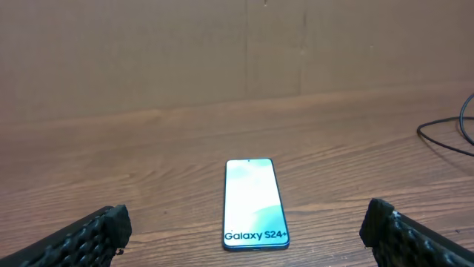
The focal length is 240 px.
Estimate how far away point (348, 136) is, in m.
0.47
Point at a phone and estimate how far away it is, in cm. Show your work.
Location: (252, 203)
Edges: (224, 205), (282, 203)
Apparent size = √((282 - 224)² + (205 - 203)²) = 58 px
Actual size ≈ 7.5 cm
Distance from the camera = focal length × actual size / apparent size = 240 × 7.5 / 58 = 31.0 cm
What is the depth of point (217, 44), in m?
0.56
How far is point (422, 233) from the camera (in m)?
0.07
